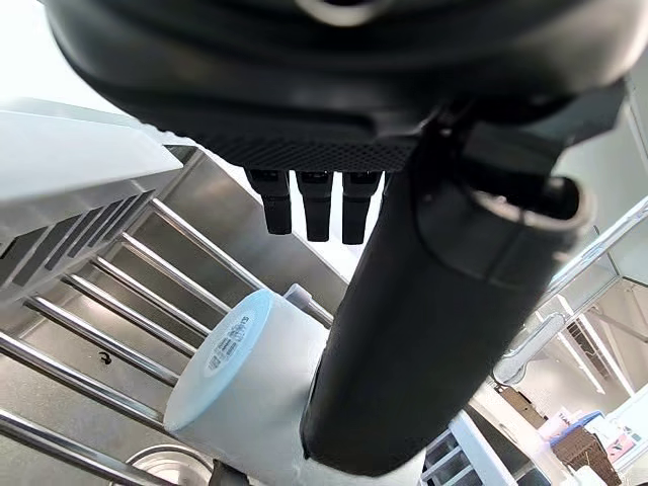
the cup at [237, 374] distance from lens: 4 in
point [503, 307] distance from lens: 2 in
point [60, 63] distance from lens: 9 in
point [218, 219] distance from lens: 13 in
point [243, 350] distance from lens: 5 in
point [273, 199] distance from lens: 6 in
